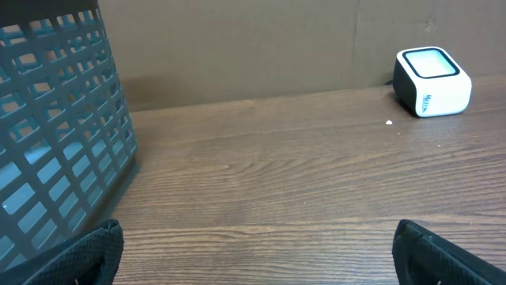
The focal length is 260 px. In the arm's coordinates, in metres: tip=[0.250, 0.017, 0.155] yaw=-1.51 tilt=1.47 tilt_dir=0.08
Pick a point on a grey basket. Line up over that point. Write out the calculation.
Grey basket: pixel (69, 143)
Going straight down, the gripper lands: below the picture
Offset right in the picture ≈ -0.200 m
Offset up in the picture ≈ 0.160 m
Picture right, in the arm's axes = (cos(yaw), sin(yaw)) = (cos(-1.51), sin(-1.51)) = (0.061, -0.998)
Picture up, in the arm's axes = (-sin(yaw), cos(yaw)) = (0.998, 0.061)
Move = offset right × picture right + offset up × picture up = -0.200 × (0.061, -0.998) + 0.160 × (0.998, 0.061) = (0.147, 0.209) m
New position = tip + move = (0.250, 0.017) + (0.147, 0.209) = (0.397, 0.226) m
Distance to move = √(0.147² + 0.209²) = 0.256 m
Lined up before the move (within 0.02 m)? 0.256 ≥ 0.02, so no
